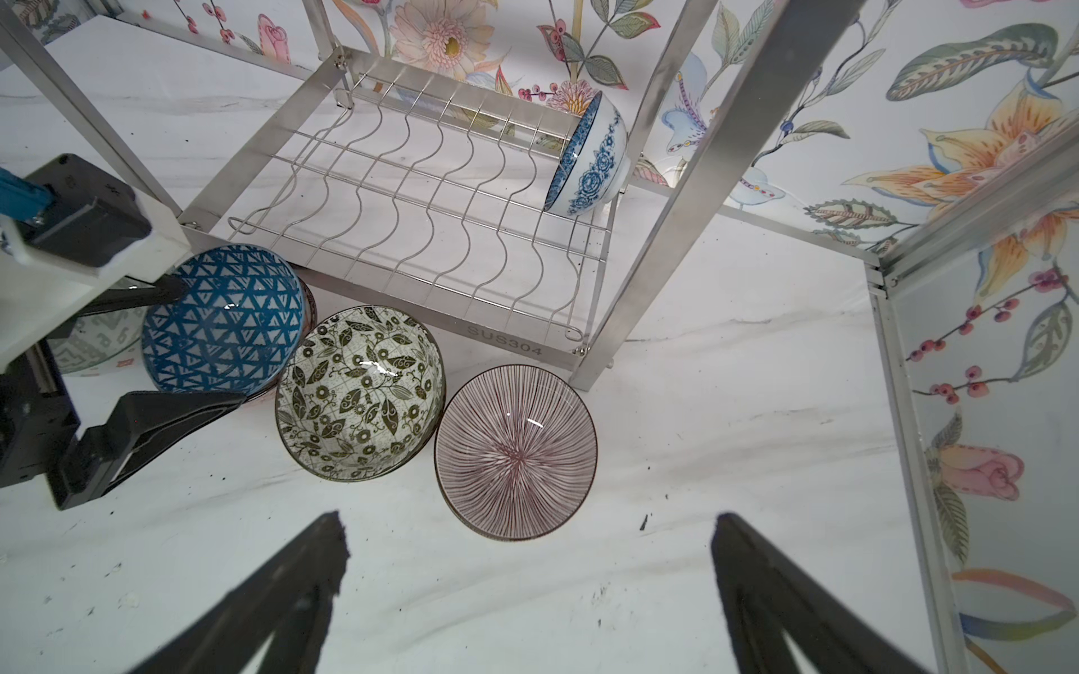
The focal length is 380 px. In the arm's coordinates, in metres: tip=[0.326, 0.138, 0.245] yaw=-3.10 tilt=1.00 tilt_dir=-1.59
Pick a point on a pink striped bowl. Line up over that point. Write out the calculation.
Pink striped bowl: pixel (517, 452)
Going straight down, the gripper lands at: (491, 546)
Error right in the picture ≈ 0.018 m
Error up in the picture ≈ 0.061 m
Picture right, in the arm's axes = (cos(yaw), sin(yaw)) = (cos(-3.10), sin(-3.10)) = (-0.999, -0.042)
Picture up, in the arm's axes = (-sin(yaw), cos(yaw)) = (0.042, -0.999)
Move = error right * picture right + error up * picture up = 0.018 * (-0.999, -0.042) + 0.061 * (0.042, -0.999) = (-0.015, -0.062) m
New position = tip + move = (0.326, 0.138) + (-0.015, -0.062) = (0.311, 0.076) m
Length of the move = sqrt((-0.015)^2 + (-0.062)^2) = 0.064 m
Lined up to begin with (within 0.02 m)? 0.064 >= 0.02, so no
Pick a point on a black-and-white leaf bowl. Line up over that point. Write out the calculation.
Black-and-white leaf bowl: pixel (359, 391)
Going straight down, the gripper lands at: (491, 546)
Error right in the picture ≈ -0.114 m
Error up in the picture ≈ 0.104 m
Picture right, in the arm's axes = (cos(yaw), sin(yaw)) = (cos(-3.10), sin(-3.10)) = (-0.999, -0.042)
Picture up, in the arm's axes = (-sin(yaw), cos(yaw)) = (0.042, -0.999)
Move = error right * picture right + error up * picture up = -0.114 * (-0.999, -0.042) + 0.104 * (0.042, -0.999) = (0.118, -0.099) m
New position = tip + move = (0.326, 0.138) + (0.118, -0.099) = (0.444, 0.039) m
Length of the move = sqrt(0.118^2 + (-0.099)^2) = 0.154 m
Lined up to begin with (within 0.02 m)? 0.154 >= 0.02, so no
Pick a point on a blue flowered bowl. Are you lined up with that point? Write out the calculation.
Blue flowered bowl: pixel (590, 158)
Going straight down, the gripper lands at: (491, 546)
Error right in the picture ≈ 0.073 m
Error up in the picture ≈ 0.280 m
Picture right, in the arm's axes = (cos(yaw), sin(yaw)) = (cos(-3.10), sin(-3.10)) = (-0.999, -0.042)
Picture up, in the arm's axes = (-sin(yaw), cos(yaw)) = (0.042, -0.999)
Move = error right * picture right + error up * picture up = 0.073 * (-0.999, -0.042) + 0.280 * (0.042, -0.999) = (-0.061, -0.283) m
New position = tip + move = (0.326, 0.138) + (-0.061, -0.283) = (0.265, -0.145) m
Length of the move = sqrt((-0.061)^2 + (-0.283)^2) = 0.289 m
Lined up (within 0.02 m)? 0.289 >= 0.02, so no
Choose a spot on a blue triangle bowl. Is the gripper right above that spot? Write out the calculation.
Blue triangle bowl: pixel (224, 317)
Going straight down, the gripper lands at: (491, 546)
Error right in the picture ≈ -0.221 m
Error up in the picture ≈ 0.149 m
Picture right, in the arm's axes = (cos(yaw), sin(yaw)) = (cos(-3.10), sin(-3.10)) = (-0.999, -0.042)
Picture up, in the arm's axes = (-sin(yaw), cos(yaw)) = (0.042, -0.999)
Move = error right * picture right + error up * picture up = -0.221 * (-0.999, -0.042) + 0.149 * (0.042, -0.999) = (0.227, -0.140) m
New position = tip + move = (0.326, 0.138) + (0.227, -0.140) = (0.553, -0.002) m
Length of the move = sqrt(0.227^2 + (-0.140)^2) = 0.267 m
Lined up (within 0.02 m)? 0.267 >= 0.02, so no
